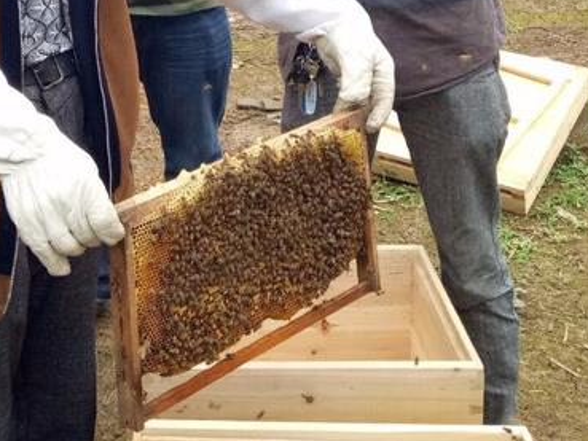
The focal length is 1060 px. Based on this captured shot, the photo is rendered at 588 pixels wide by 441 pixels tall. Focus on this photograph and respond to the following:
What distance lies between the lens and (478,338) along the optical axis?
9.78 ft

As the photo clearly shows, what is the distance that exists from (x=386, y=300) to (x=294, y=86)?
0.74m

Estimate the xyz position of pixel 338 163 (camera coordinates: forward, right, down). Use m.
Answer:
(2.31, 0.10, -0.12)

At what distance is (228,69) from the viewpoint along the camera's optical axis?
3820mm

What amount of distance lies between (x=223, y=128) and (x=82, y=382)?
3268 mm

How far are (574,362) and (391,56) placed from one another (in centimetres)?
173

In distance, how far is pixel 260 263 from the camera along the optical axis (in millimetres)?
2256

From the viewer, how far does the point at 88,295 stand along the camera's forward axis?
247cm

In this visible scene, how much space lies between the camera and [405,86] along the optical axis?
269 cm

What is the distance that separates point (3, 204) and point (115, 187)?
0.32 m

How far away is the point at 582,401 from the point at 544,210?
1316 mm

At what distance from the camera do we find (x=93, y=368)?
2563 millimetres

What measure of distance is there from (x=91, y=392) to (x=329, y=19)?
105 centimetres

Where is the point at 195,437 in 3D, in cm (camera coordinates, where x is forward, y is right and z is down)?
(232, -21, 47)

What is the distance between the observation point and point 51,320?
2.43 metres

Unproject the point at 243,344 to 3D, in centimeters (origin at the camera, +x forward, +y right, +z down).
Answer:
(257, -12, 30)

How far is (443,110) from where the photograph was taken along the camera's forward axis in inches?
107

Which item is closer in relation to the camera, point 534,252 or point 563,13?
point 534,252

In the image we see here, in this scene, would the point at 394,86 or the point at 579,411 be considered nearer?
the point at 394,86

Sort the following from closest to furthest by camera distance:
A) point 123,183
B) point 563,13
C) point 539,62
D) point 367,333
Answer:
point 123,183, point 367,333, point 539,62, point 563,13

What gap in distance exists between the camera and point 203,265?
2.14m

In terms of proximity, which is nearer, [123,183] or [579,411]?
[123,183]

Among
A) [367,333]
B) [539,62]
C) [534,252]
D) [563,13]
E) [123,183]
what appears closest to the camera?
[123,183]
